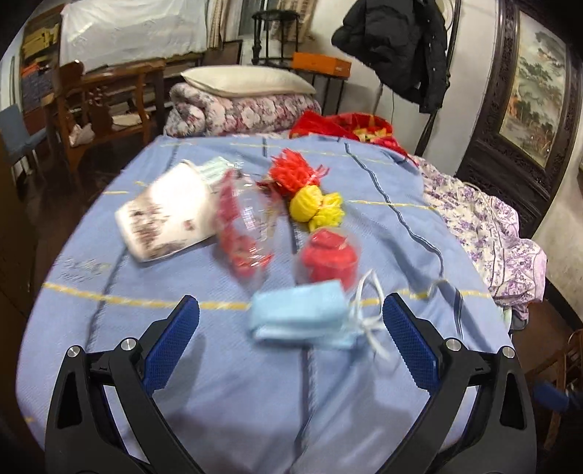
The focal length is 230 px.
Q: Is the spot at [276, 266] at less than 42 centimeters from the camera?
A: yes
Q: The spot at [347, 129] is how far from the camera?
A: 95.3 centimeters
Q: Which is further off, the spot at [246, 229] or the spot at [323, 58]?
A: the spot at [323, 58]
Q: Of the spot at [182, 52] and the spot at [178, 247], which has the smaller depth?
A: the spot at [178, 247]
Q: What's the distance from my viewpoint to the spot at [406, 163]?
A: 46.2 centimeters
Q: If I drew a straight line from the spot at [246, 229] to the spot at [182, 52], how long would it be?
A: 324.7 centimeters
